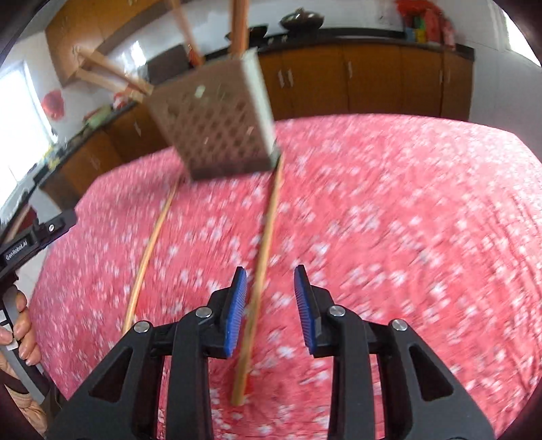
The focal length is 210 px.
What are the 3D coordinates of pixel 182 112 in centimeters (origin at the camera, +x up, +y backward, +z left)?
(11.8, -19.4, 9.7)

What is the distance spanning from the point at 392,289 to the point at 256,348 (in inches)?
4.05

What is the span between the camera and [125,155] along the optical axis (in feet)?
4.735

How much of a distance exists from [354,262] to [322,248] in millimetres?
28

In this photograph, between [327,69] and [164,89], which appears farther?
[327,69]

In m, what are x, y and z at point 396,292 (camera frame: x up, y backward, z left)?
(-0.051, -0.122, -0.089)

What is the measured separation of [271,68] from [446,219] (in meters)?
1.250

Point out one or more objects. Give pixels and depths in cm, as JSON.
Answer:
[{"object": "red-clothed counter", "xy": [423, 203], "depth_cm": 16.4}, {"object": "holder", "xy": [216, 135], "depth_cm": 21.7}]

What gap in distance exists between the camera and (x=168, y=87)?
16.7 cm

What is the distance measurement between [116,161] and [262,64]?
1.408 metres

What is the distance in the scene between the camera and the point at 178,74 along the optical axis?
1360 mm

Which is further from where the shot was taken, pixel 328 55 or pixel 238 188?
pixel 328 55

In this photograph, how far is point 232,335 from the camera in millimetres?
72

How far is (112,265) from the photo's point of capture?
0.681 feet

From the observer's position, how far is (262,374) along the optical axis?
10.8cm

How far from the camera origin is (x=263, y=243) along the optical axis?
0.575 feet

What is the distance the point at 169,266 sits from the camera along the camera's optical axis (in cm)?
18.5

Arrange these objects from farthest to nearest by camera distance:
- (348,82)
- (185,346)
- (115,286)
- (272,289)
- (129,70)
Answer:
(129,70)
(348,82)
(115,286)
(272,289)
(185,346)
